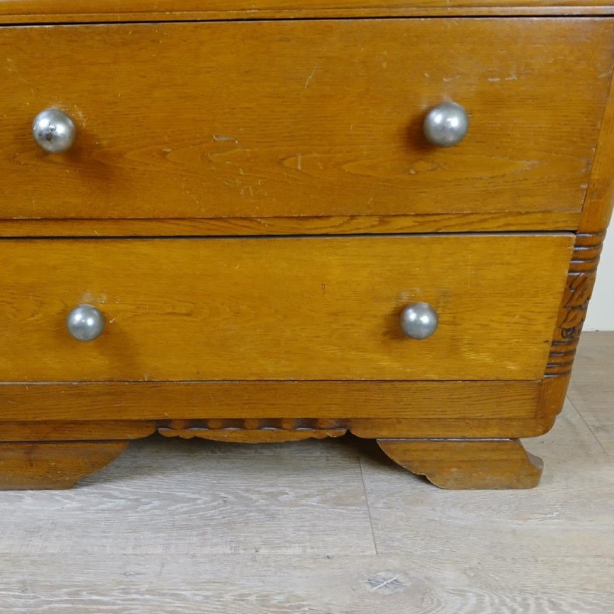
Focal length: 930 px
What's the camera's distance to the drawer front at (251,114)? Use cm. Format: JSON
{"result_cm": 92.4}
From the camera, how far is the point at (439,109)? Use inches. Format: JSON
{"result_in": 35.2}
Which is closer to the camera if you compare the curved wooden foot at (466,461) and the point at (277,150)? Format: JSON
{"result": "point at (277,150)"}
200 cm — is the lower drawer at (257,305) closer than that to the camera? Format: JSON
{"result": true}
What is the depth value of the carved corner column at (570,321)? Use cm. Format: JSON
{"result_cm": 102.7}
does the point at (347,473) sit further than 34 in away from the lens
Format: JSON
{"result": true}
